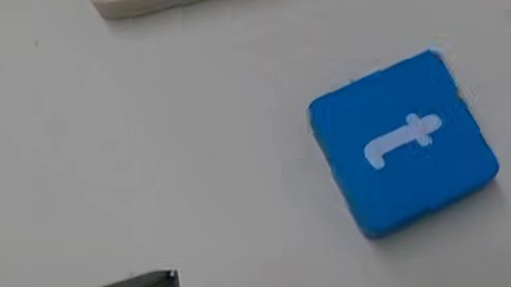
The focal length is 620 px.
Operator: The blue block — how wide is it in reality?
A: 6.9 centimeters B: 1.5 centimeters C: 3.2 centimeters
Robot: C: 3.2 centimeters
Operator: Range to the blue block?
A: 13.0 centimeters B: 21.5 centimeters
Robot: A: 13.0 centimeters
